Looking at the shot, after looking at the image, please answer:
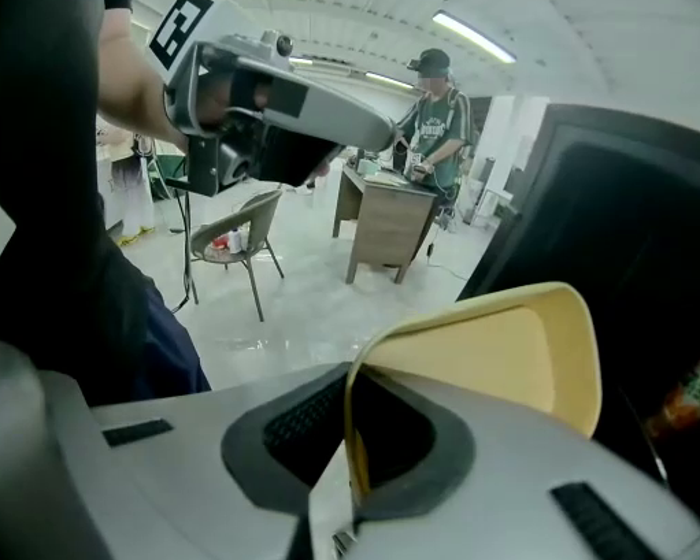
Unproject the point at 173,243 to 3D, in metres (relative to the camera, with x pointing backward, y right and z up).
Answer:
(-1.561, -1.631, 0.316)

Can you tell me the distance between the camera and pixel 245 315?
3.811 feet

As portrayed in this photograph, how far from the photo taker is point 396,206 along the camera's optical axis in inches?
46.84

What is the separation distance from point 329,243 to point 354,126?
1.915 meters

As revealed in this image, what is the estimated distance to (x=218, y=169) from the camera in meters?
0.136

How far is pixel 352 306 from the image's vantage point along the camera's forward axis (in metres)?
1.388

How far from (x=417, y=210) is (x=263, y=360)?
1.236 m

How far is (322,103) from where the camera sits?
0.098 meters

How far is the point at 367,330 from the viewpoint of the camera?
1243mm

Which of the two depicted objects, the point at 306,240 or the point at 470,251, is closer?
the point at 306,240

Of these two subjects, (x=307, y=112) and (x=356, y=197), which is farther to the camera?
(x=356, y=197)

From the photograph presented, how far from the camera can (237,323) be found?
110.6cm

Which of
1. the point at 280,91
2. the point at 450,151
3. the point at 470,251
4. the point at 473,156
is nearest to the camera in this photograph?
the point at 280,91

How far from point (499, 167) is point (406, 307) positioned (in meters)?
3.286

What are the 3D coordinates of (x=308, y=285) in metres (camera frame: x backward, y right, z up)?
(-1.471, -0.295, -0.040)

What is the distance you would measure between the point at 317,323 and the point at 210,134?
117.0cm

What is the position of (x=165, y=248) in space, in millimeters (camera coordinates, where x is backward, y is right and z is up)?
(-1481, -1648, 255)

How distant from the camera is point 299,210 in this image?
256.2 cm

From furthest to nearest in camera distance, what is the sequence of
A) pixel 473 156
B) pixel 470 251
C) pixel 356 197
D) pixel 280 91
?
pixel 473 156 > pixel 470 251 > pixel 356 197 > pixel 280 91

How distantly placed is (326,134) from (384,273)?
1661 millimetres

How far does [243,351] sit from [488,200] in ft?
13.160

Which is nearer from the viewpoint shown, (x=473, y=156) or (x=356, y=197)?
(x=356, y=197)

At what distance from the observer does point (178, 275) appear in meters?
1.278
